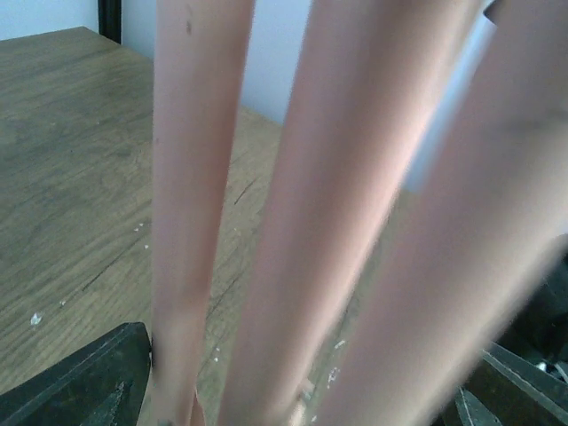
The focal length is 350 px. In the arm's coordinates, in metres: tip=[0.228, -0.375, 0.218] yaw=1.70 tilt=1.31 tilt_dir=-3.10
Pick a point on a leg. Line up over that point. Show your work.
Leg: at (374, 68)
Spot straight below the gripper: (289, 342)
Error right in the image ≈ -0.013 m (measured parallel to the ground, though from here the point appears right of the landing spot)
Error up in the image ≈ -0.005 m (measured parallel to the ground, though from here the point appears above the landing spot)
Image right, in the arm's axes = (cos(yaw), sin(yaw)) = (cos(1.70), sin(1.70)) = (-0.129, 0.992)
Image up, in the arm's axes = (-sin(yaw), cos(yaw)) = (-0.992, -0.129)
Move = error right × image right + error up × image up = -0.013 × (-0.129, 0.992) + (-0.005) × (-0.992, -0.129) = (0.007, -0.012) m
Goal = tip + move = (0.228, -0.375) + (0.007, -0.012) = (0.235, -0.387) m
Distance to move = √(0.007² + (-0.012)²) = 0.014 m
Lined up to begin with (within 0.02 m)? 0.014 < 0.02, so yes
